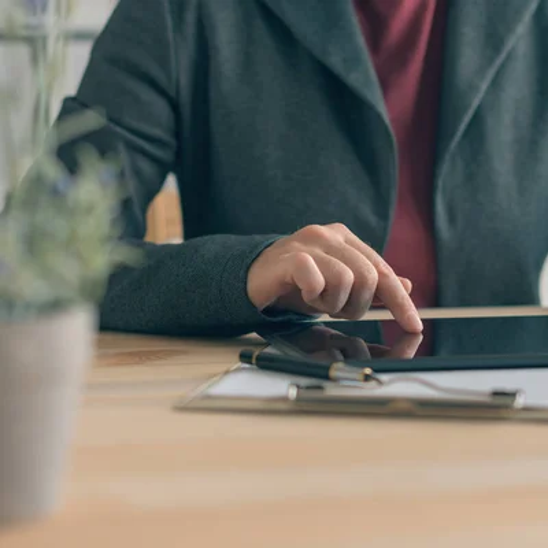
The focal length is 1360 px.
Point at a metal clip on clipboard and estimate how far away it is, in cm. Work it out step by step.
Pixel: (406, 402)
Edge pixels: (288, 396), (521, 404)
Size in pixels = √((521 - 288)² + (404 - 396)²) = 233 px
Physical size ≈ 10.8 cm
Depth = focal length × physical size / size in pixels = 1360 × 10.8 / 233 = 63.0 cm
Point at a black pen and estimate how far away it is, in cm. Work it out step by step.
Pixel: (306, 366)
Edge pixels: (240, 356), (376, 377)
Size in pixels = √((376 - 240)² + (377 - 356)²) = 138 px
Physical size ≈ 6.9 cm
Depth = focal length × physical size / size in pixels = 1360 × 6.9 / 138 = 68.0 cm
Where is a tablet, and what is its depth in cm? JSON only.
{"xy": [489, 343], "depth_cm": 78.3}
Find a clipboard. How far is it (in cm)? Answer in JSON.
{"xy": [425, 393], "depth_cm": 64.1}
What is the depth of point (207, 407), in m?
0.641
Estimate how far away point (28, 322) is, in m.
0.476
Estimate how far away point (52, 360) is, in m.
0.484
